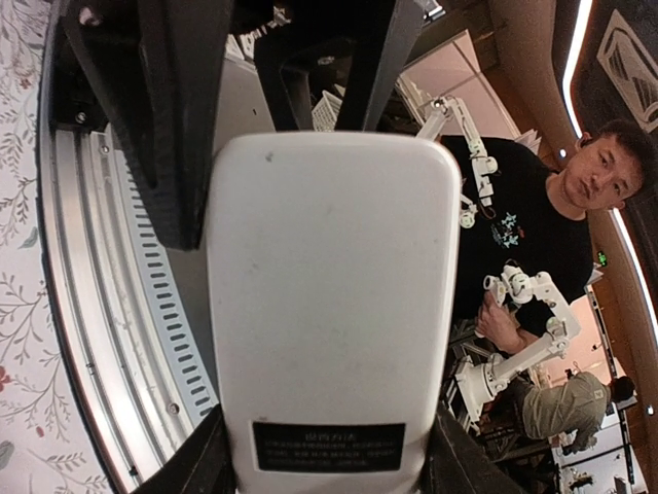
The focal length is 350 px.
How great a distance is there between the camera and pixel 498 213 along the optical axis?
0.84 meters

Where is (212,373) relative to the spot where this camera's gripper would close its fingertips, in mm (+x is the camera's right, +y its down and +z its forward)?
(-116, 81, 235)

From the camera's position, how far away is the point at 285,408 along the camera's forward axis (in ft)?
0.24

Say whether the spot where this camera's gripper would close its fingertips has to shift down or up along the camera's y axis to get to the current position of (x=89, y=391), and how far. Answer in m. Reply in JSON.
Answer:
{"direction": "down", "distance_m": 0.068}

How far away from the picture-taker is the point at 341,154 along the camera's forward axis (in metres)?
0.07

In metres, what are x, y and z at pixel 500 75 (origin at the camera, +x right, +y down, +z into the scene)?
(2.543, -2.418, 4.301)

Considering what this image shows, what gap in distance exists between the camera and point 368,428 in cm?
7.5

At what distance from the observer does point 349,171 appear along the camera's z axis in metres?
0.07

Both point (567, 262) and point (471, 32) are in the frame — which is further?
point (471, 32)

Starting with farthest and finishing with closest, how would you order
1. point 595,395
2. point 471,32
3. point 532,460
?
point 471,32, point 532,460, point 595,395

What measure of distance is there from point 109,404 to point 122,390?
0.02 m

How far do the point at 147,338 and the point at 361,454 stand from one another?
0.28 meters

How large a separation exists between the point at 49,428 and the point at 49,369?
0.152ft

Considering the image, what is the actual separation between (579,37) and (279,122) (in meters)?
3.89

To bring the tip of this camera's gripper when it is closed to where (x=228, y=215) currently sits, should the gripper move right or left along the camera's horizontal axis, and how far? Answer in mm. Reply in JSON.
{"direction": "left", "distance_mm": 20}

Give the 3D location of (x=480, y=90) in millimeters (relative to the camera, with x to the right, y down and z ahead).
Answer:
(1612, -1577, 3185)

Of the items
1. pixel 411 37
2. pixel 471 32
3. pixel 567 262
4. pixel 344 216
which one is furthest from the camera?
pixel 471 32

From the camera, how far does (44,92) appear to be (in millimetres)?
275

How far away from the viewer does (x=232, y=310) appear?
72 mm

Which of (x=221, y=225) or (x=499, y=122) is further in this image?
(x=499, y=122)

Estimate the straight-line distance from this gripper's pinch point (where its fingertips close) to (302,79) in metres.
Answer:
0.12

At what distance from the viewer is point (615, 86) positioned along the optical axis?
7.514 ft

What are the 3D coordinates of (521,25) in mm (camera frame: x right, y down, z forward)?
(2402, -2650, 3279)

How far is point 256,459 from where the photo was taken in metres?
0.08

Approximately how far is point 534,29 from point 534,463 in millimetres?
4708

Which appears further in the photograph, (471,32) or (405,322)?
(471,32)

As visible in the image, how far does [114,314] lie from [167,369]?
2.77 inches
